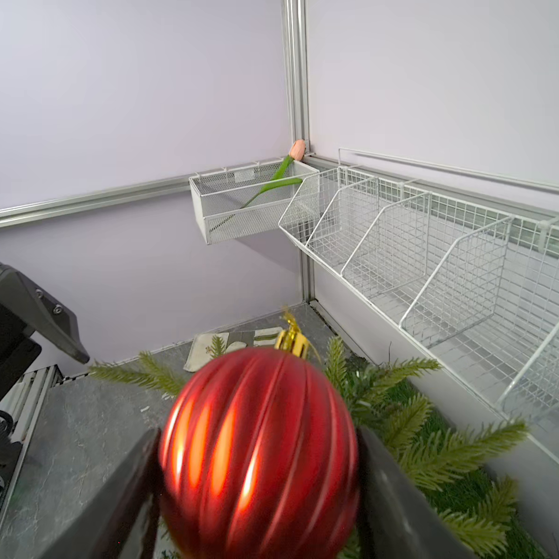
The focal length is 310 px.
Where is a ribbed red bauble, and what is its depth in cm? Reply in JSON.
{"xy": [258, 453], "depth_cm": 6.7}
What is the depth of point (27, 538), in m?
0.486
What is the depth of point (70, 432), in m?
0.642
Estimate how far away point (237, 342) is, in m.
0.811
